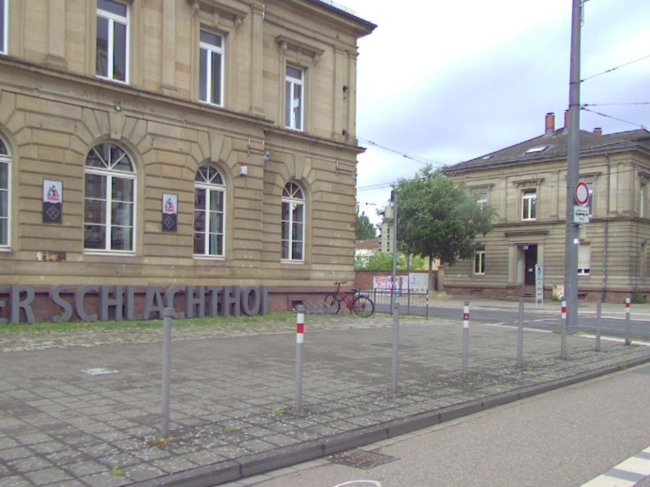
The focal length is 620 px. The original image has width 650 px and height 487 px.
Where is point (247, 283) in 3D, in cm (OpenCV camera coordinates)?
(-238, 118, 1877)

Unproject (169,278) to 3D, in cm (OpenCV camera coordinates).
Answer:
(-428, 91, 1660)

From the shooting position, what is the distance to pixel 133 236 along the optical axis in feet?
52.8

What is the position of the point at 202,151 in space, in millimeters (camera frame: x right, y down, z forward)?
(-3514, -2563, 17588)

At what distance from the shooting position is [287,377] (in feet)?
27.4

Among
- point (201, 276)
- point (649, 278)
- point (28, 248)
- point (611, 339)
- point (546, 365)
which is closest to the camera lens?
point (546, 365)

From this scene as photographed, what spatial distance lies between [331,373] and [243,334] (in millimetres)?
4683

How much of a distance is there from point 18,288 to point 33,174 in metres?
2.68

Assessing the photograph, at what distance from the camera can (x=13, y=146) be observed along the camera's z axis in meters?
13.5

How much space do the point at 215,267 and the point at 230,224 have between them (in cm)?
142

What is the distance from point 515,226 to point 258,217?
3334 cm

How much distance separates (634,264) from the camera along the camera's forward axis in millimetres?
43714

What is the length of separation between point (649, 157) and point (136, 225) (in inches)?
1566

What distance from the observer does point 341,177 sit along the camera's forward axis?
2298cm

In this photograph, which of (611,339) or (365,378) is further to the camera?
(611,339)

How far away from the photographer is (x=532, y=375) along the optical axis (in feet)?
32.7

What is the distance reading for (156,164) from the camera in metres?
16.4

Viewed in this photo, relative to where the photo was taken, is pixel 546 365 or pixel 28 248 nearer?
pixel 546 365

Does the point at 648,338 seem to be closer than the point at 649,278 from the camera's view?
Yes

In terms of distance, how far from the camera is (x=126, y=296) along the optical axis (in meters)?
15.0

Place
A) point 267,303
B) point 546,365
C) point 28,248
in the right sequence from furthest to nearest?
point 267,303
point 28,248
point 546,365

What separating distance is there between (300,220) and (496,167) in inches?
1228

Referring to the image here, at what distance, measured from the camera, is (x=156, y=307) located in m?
15.6
